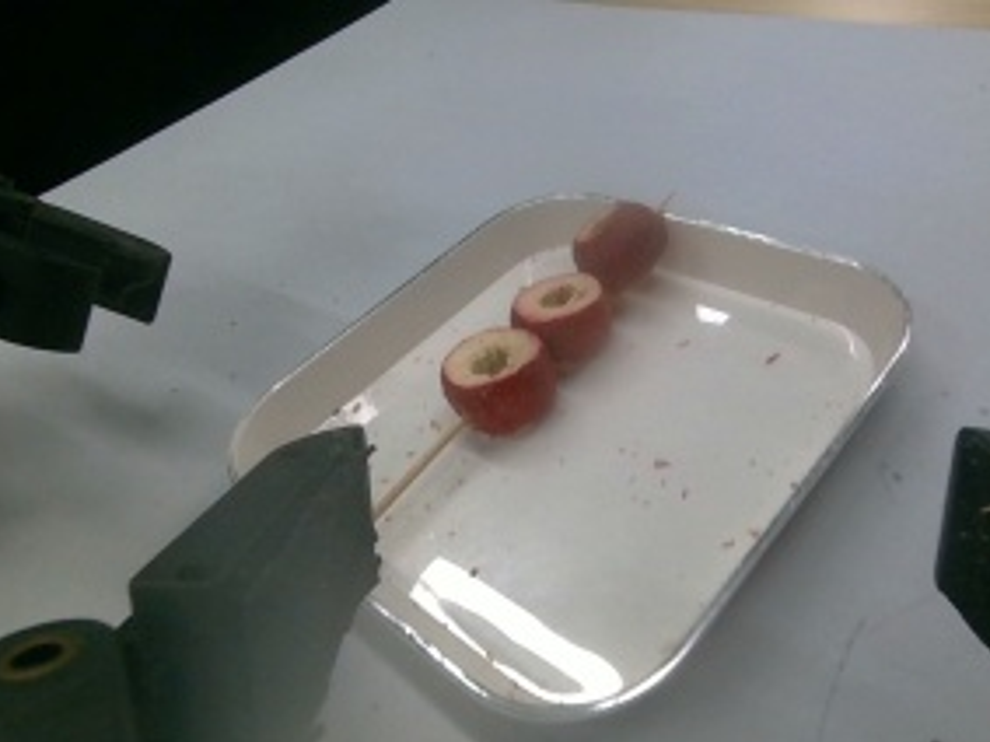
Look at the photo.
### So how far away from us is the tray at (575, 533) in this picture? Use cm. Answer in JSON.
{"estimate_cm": 19}

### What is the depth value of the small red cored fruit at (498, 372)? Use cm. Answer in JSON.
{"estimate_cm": 21}

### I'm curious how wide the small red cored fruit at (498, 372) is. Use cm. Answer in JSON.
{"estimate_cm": 3}

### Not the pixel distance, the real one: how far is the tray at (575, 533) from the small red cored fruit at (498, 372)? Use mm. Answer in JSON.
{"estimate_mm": 55}

